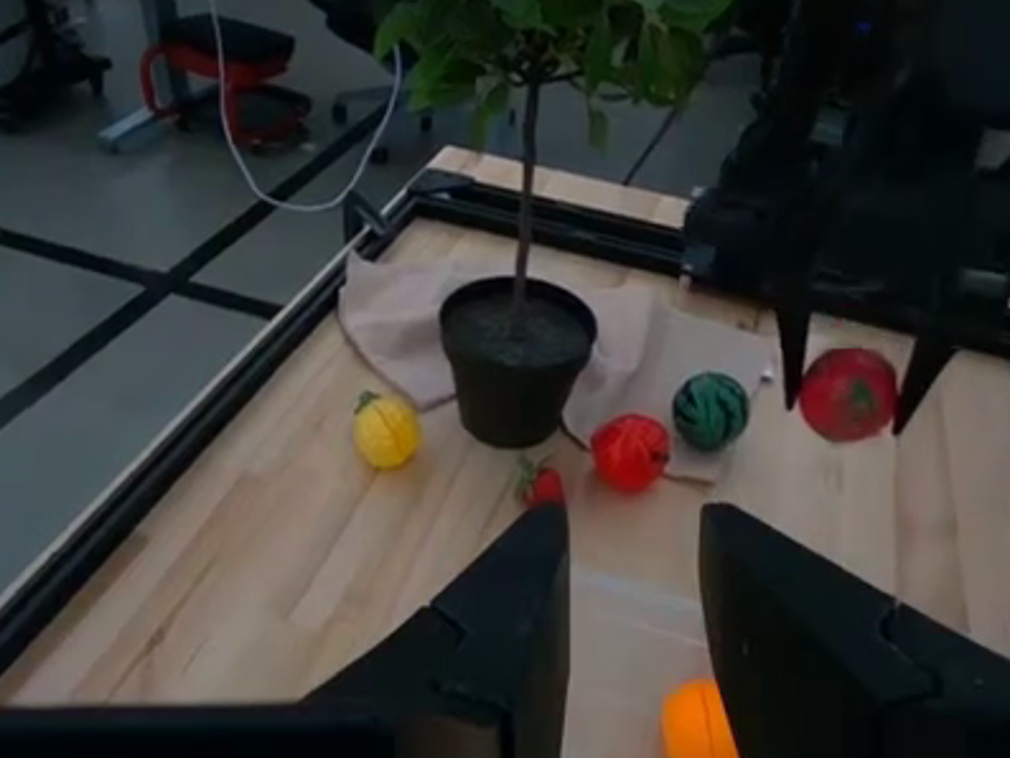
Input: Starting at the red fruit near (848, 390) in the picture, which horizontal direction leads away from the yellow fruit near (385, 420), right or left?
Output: right
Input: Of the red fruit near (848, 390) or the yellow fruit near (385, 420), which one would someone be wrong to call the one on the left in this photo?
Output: the red fruit
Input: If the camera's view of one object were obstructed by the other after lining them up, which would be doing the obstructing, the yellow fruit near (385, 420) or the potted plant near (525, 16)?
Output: the potted plant
